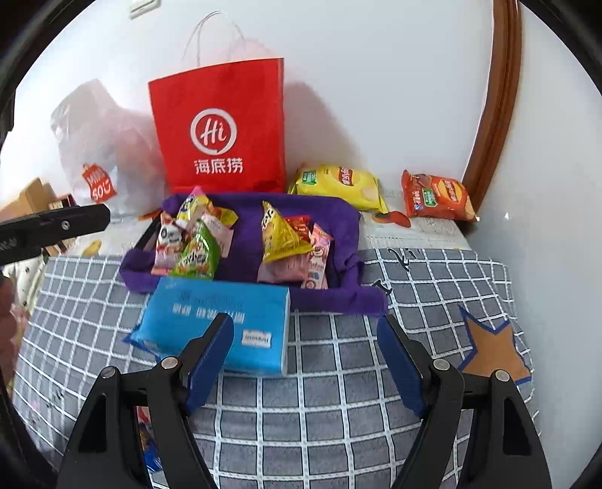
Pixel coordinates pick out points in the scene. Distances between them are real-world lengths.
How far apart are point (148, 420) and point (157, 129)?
0.436 metres

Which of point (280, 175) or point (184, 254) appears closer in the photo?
point (184, 254)

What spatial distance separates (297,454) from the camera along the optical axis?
0.160 meters

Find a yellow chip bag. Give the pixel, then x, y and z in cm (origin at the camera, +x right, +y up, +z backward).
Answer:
[339,184], at (6.3, 13.5, -42.3)

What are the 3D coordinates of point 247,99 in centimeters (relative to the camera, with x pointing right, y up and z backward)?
(-8.8, 23.4, -28.0)

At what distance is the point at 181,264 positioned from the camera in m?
0.273

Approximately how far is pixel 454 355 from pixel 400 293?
0.116m

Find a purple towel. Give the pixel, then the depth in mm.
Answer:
(245, 241), 356 mm

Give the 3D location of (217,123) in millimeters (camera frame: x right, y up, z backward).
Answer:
(-142, 213, -308)

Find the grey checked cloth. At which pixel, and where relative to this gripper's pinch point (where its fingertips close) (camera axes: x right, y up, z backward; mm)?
[339,376], offset (34, -93, -93)

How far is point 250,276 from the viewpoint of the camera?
309 millimetres

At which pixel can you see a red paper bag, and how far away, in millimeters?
(218, 124), 311 millimeters

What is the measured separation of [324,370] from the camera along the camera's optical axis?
22.8cm

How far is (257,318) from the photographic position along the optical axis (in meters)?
0.207

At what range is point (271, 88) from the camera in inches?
10.50

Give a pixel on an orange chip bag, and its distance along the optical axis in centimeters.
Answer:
[437,196], 43.5 centimeters

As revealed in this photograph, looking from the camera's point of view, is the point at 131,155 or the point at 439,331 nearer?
the point at 439,331

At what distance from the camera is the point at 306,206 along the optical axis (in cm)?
40.0

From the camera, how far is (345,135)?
44.1 cm

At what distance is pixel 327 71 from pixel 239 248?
1.227ft

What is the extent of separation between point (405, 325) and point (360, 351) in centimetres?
6.9

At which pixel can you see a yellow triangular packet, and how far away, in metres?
(280, 235), 0.295 metres

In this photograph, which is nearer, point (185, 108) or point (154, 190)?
point (185, 108)
